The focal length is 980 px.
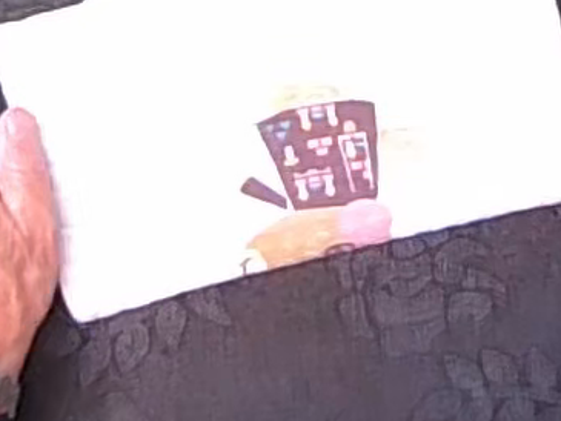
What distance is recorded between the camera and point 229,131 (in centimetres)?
58.7

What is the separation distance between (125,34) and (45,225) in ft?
0.395

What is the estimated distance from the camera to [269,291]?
2.026 ft

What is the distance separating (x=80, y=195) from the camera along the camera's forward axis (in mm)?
595

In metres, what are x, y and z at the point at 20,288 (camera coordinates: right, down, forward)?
(-0.130, 0.040, 0.539)

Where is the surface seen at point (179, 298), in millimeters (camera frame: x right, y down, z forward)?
(-59, 53, 621)

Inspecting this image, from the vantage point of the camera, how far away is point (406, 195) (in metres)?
0.585

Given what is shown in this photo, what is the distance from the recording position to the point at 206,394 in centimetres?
62.7

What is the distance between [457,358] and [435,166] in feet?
0.415

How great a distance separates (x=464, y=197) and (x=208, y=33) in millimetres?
180

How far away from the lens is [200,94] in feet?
1.934

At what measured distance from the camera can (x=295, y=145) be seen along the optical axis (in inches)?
22.90

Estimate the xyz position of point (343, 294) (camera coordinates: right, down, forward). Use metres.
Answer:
(0.039, 0.052, 0.614)

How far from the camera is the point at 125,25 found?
0.593 m

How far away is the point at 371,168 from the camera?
1.901 ft

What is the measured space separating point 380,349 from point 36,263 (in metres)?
0.208

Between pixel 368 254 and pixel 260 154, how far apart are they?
0.093m

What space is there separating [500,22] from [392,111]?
3.29 inches
